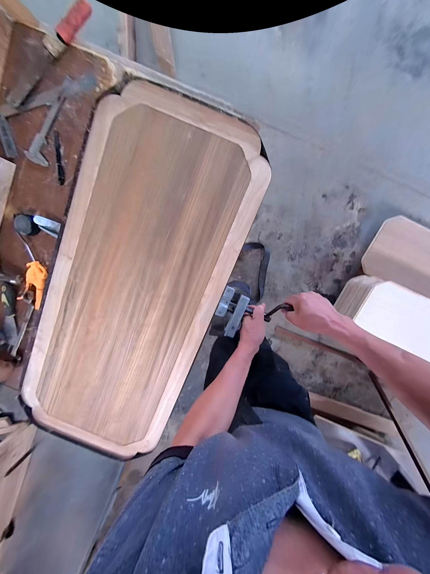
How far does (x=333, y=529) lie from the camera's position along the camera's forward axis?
153mm

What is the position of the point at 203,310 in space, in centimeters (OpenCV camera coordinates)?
(-3.1, 6.4, 50.0)

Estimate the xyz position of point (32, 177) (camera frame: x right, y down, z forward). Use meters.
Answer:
(-0.499, -0.299, 0.506)

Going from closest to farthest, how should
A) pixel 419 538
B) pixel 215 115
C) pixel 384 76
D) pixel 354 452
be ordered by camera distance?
pixel 419 538 → pixel 215 115 → pixel 384 76 → pixel 354 452

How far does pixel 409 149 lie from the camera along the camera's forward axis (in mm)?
1110

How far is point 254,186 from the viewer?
0.45 metres

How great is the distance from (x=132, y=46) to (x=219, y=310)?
1.60 m

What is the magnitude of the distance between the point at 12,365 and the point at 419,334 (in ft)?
5.93

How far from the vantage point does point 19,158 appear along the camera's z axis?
1.653ft

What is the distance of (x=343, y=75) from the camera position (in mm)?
1012

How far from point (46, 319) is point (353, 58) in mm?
1830

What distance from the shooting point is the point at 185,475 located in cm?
23.2

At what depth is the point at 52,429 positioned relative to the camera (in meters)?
0.56

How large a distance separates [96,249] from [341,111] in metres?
1.48

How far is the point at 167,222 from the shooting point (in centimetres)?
47.3

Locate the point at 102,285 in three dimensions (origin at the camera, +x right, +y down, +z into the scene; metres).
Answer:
(-0.305, -0.004, 0.503)

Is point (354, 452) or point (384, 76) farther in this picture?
point (354, 452)

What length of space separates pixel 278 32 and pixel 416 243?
141.5 centimetres

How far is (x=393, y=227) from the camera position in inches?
46.83

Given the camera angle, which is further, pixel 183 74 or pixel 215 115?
pixel 183 74

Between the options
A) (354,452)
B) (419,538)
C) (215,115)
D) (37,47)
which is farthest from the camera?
(354,452)

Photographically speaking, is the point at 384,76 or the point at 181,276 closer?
the point at 181,276

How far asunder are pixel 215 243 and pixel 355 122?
51.43 inches
